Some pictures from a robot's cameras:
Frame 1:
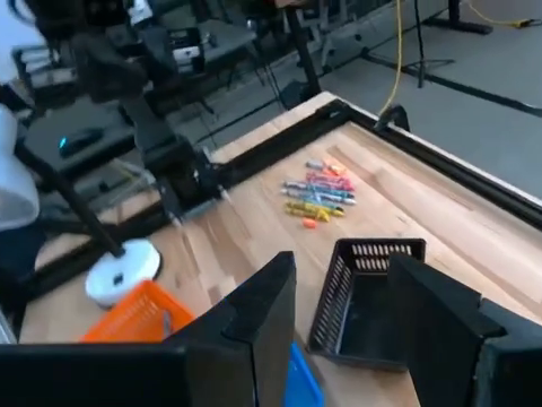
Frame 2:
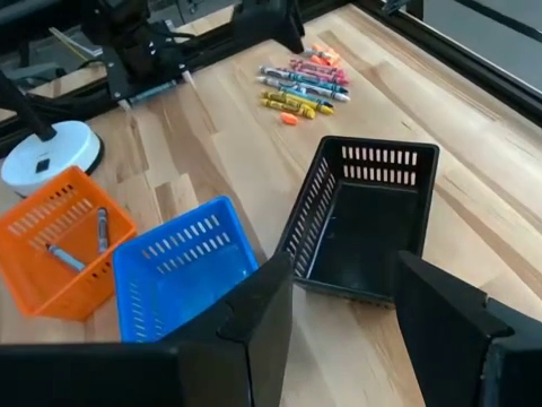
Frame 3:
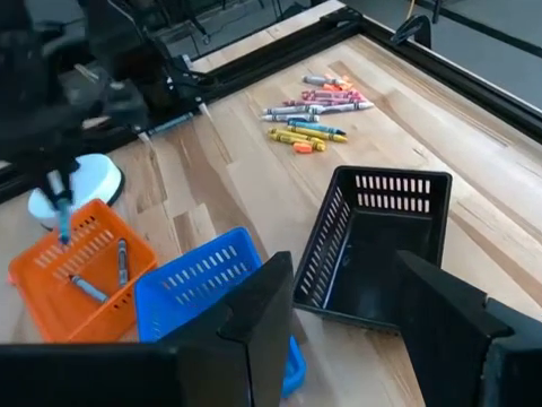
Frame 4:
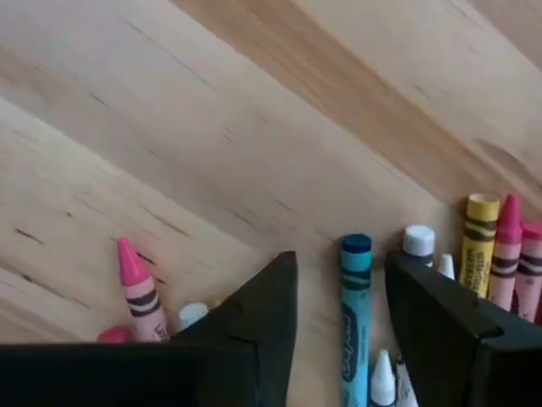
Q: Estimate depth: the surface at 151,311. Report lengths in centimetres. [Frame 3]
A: About 33.8 centimetres.
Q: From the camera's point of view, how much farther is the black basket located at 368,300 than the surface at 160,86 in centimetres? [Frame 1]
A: About 6.1 centimetres.
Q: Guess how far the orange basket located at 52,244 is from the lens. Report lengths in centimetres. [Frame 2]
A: About 44.7 centimetres.
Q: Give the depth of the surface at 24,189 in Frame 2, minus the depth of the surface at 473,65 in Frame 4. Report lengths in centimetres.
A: 40.6 centimetres.
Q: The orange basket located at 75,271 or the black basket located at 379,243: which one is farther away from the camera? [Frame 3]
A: The orange basket.
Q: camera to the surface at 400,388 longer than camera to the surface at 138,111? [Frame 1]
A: No.
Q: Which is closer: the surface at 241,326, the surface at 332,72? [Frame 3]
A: The surface at 241,326.
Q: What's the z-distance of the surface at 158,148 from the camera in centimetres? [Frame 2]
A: About 51.4 centimetres.
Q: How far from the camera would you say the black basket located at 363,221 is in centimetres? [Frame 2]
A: About 35.2 centimetres.
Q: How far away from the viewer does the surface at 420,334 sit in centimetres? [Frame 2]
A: About 8.0 centimetres.
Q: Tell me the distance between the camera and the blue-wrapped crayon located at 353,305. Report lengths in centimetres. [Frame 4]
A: About 10.8 centimetres.
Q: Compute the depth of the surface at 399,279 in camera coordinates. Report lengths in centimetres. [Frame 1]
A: About 9.1 centimetres.
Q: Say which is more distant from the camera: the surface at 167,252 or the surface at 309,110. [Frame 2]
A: The surface at 309,110.
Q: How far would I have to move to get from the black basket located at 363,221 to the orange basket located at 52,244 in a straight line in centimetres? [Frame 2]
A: About 35.4 centimetres.
